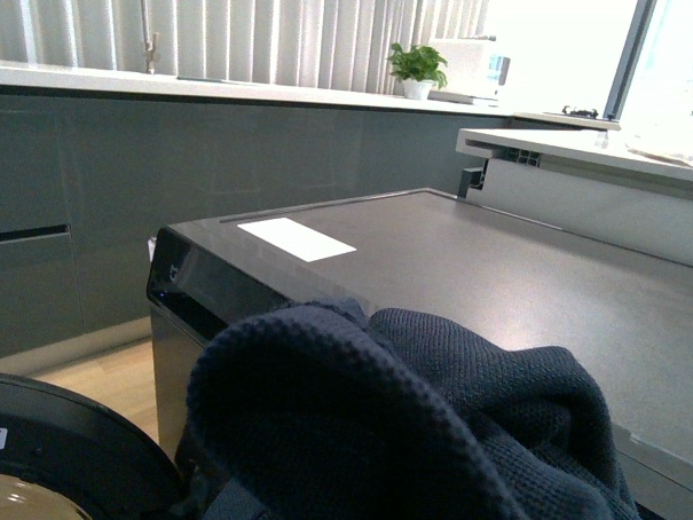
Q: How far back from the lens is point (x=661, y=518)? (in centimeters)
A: Approximately 26.2cm.
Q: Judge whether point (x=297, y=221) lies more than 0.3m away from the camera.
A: Yes.
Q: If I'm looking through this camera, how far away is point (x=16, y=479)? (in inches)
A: Approximately 18.4in.
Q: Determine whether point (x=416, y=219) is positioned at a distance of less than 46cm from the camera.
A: No.
